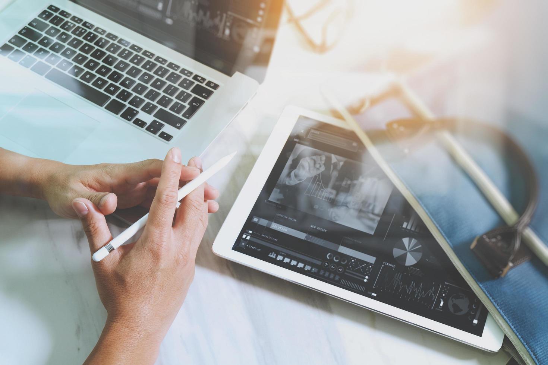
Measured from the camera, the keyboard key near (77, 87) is 71.8 cm away.
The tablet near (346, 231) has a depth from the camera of 62.6 cm.
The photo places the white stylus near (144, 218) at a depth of 57.2 cm.
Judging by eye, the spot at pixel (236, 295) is 61.1 cm from the camera.
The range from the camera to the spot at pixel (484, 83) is 60.0 cm.
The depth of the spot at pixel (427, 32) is 67.3 cm.
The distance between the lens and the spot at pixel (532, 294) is 57.2 cm.
